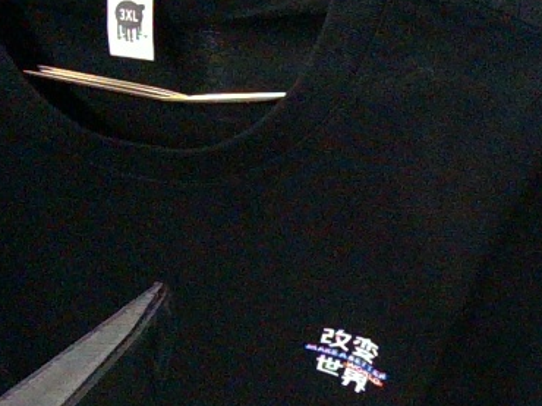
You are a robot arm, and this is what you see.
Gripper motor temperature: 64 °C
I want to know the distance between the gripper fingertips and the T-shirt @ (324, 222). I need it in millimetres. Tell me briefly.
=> Distance from the fingertips to the T-shirt @ (324, 222): 167 mm.
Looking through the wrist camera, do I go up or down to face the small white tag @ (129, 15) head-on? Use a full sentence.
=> To face the small white tag @ (129, 15) head-on, the arm should shift in its camera frame up.
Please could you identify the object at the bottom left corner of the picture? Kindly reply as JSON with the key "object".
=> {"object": "pointed grey gripper finger"}
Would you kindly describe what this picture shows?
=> A dark garment with a round neckline, a white label inside the collar and a small printed design is seen up close, with a pointed grey gripper finger at the lower left.
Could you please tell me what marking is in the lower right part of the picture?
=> There is a small print of white Chinese characters with a line of smaller lettering across it on blue and red.
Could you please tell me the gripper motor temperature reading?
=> The gripper motor temperature is 64 °C.
